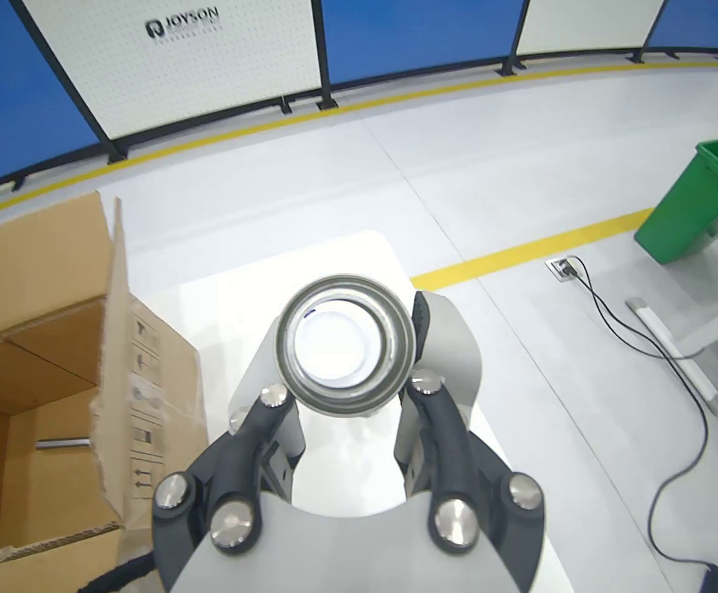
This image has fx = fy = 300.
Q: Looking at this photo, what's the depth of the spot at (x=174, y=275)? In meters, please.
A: approximately 1.35 m
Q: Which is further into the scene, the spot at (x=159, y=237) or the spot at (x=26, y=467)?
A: the spot at (x=159, y=237)
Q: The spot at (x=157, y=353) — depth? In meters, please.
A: approximately 0.33 m
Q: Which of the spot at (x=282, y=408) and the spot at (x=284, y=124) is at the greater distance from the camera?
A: the spot at (x=284, y=124)
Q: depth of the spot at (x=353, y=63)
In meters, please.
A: approximately 2.03 m
